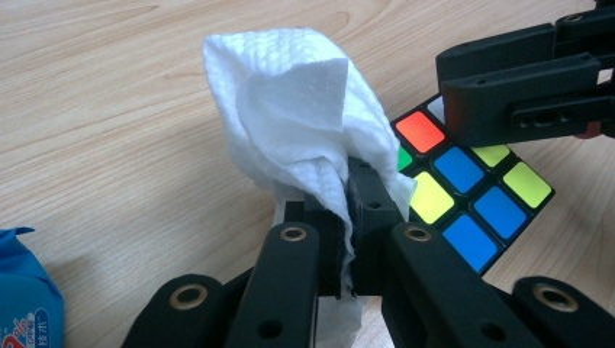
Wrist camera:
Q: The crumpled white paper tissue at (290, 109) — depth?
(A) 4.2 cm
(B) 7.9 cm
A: (B) 7.9 cm
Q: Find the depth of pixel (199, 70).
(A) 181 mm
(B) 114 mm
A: (A) 181 mm
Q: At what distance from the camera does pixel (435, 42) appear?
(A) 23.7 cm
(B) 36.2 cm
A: (A) 23.7 cm
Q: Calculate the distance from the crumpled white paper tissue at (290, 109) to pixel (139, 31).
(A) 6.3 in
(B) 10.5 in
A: (A) 6.3 in
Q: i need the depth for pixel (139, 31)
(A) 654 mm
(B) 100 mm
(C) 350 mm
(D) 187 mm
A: (D) 187 mm
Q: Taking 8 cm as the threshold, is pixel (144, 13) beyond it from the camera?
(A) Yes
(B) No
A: (A) Yes
